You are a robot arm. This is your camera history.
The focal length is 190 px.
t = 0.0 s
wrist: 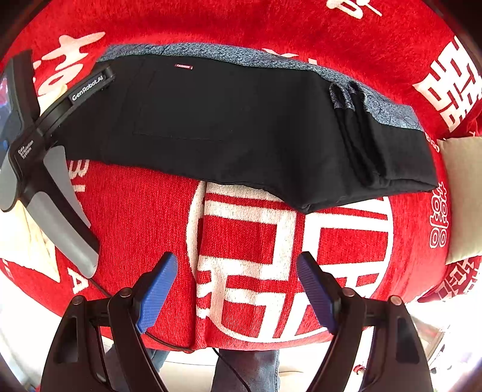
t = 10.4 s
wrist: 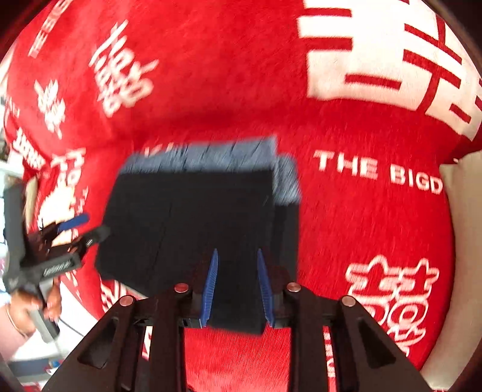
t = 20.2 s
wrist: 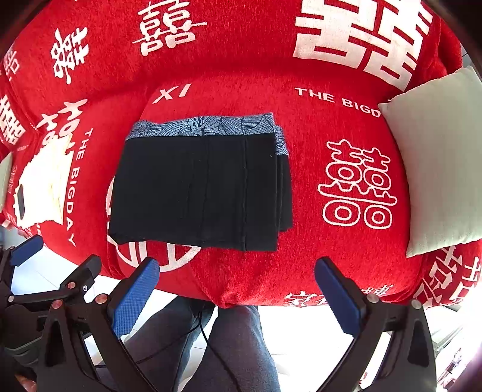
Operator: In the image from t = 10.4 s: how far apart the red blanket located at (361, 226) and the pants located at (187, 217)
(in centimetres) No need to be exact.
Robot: 21
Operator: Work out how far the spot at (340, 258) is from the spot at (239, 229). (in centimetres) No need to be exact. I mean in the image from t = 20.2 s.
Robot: 20
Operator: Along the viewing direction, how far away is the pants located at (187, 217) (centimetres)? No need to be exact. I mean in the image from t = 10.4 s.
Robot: 19
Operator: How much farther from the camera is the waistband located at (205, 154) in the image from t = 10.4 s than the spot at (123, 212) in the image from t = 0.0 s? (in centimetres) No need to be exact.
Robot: 3
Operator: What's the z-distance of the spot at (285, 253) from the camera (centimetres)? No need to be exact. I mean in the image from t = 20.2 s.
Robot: 30
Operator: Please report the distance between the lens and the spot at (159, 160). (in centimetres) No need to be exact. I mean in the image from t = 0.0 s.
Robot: 16
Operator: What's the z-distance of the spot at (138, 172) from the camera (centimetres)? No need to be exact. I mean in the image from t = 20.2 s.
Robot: 26
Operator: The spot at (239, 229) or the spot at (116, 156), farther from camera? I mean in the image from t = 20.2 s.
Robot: spot at (116, 156)
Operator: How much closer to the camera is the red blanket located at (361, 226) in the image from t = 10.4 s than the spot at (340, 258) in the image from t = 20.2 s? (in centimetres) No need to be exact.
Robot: 10
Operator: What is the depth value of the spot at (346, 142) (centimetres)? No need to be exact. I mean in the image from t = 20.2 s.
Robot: 31
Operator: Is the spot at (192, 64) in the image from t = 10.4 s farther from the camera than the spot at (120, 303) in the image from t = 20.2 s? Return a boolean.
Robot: true
